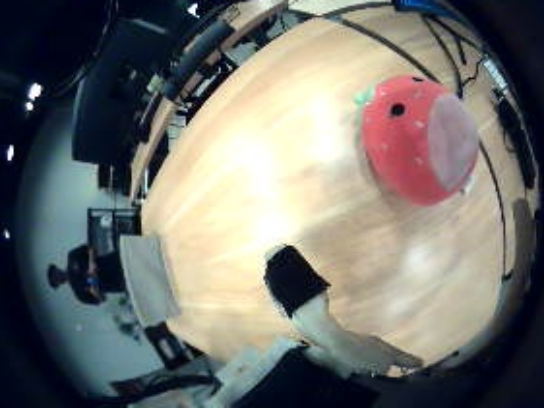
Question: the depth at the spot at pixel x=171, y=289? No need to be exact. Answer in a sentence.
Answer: Relative to the camera, the spot at pixel x=171, y=289 sits at a depth of 423 mm.

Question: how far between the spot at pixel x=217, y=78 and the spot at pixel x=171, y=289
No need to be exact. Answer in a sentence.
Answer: Measured in 3D, the distance from the spot at pixel x=217, y=78 to the spot at pixel x=171, y=289 is 1292 mm.

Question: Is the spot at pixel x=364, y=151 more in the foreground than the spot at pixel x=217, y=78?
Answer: yep

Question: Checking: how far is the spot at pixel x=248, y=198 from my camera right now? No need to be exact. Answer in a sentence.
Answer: The range from the camera to the spot at pixel x=248, y=198 is 247 mm.

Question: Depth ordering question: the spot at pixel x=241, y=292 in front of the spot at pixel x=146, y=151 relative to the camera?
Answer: yep

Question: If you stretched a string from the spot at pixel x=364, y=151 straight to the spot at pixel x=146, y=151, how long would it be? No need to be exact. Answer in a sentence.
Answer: The Euclidean distance from the spot at pixel x=364, y=151 to the spot at pixel x=146, y=151 measures 791 mm.

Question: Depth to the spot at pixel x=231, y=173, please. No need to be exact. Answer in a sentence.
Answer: The spot at pixel x=231, y=173 lies at roughly 273 mm from the camera.

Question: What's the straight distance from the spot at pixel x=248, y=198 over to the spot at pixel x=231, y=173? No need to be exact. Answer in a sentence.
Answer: The spot at pixel x=248, y=198 and the spot at pixel x=231, y=173 sit about 68 mm from each other.

